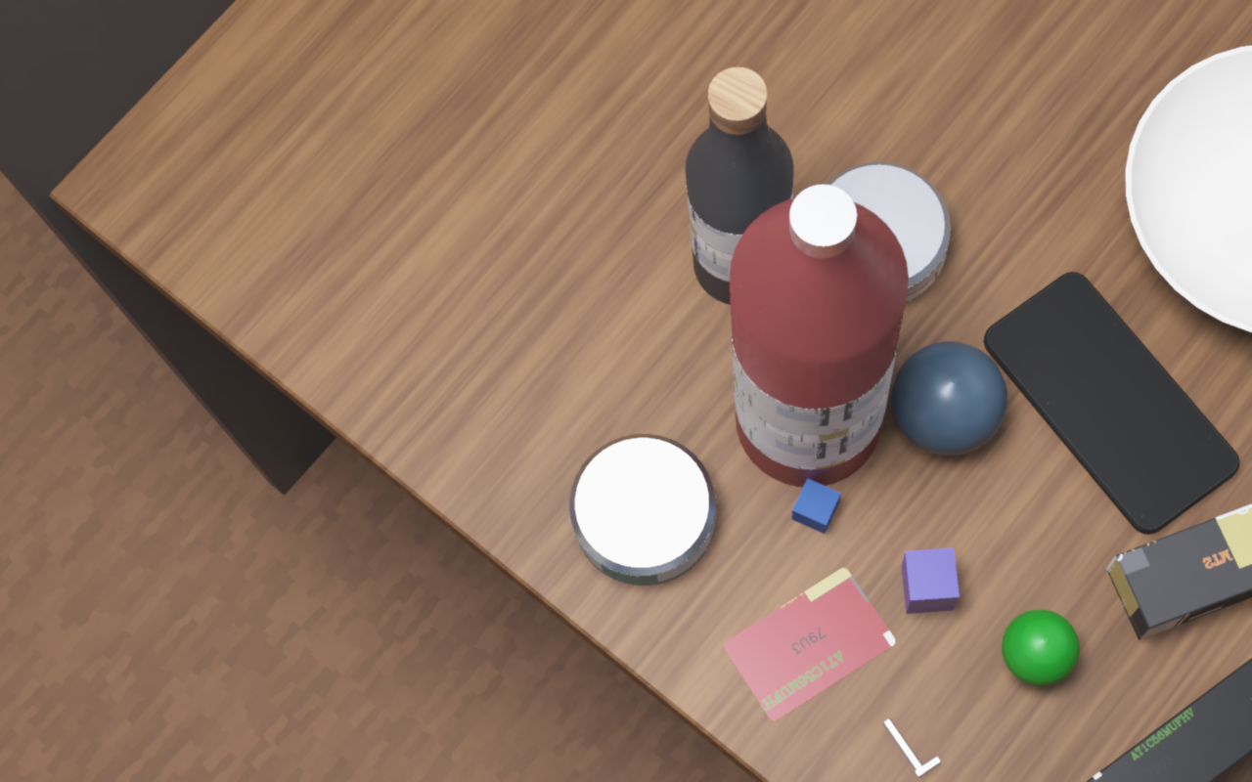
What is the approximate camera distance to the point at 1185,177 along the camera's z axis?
1.253 m

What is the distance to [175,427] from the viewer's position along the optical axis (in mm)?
2009

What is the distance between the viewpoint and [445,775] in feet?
6.192

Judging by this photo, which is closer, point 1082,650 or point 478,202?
point 1082,650

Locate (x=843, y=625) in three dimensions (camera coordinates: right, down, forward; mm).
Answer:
(126, 136, 1190)

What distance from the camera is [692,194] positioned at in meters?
1.131

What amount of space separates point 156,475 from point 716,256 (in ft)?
3.176

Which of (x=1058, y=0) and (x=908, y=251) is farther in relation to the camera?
(x=1058, y=0)

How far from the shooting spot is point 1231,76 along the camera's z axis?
1239 millimetres

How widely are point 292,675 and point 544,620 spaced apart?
0.242 metres

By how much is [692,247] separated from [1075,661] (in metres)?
0.329

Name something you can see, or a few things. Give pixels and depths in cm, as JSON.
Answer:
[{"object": "can", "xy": [643, 509], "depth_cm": 118.3}, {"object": "hex key", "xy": [909, 753], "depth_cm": 116.1}]

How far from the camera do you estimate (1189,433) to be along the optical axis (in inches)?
47.41

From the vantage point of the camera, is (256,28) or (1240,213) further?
(256,28)

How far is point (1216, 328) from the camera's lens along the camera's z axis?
123.2cm

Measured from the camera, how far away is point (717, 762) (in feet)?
6.152

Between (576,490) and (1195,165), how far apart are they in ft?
1.411

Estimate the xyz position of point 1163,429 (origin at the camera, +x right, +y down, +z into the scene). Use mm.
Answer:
(316, 23, 1206)
